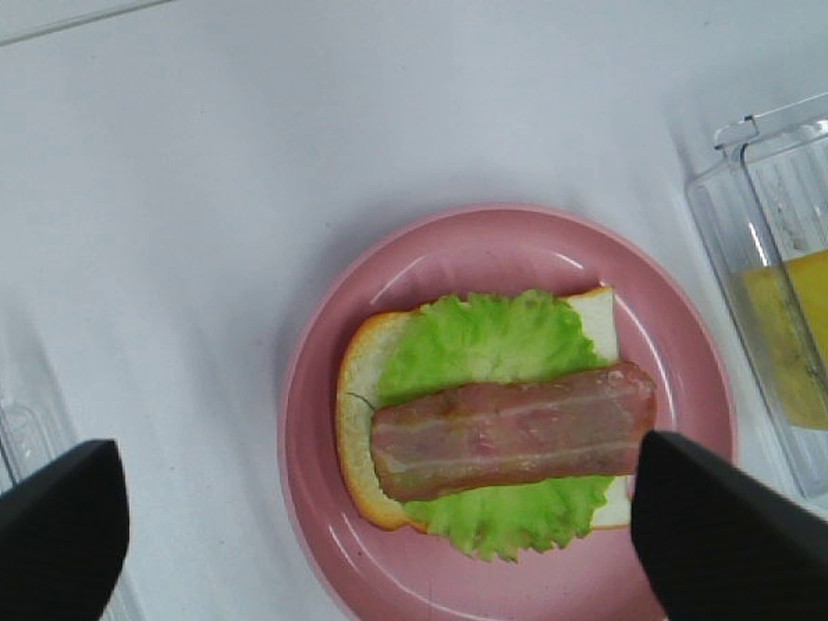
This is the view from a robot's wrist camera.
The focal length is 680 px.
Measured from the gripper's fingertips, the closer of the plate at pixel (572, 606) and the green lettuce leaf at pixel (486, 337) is the green lettuce leaf.
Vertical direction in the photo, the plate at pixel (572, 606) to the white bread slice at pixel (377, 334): up.
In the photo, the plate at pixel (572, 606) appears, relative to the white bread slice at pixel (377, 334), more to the right.
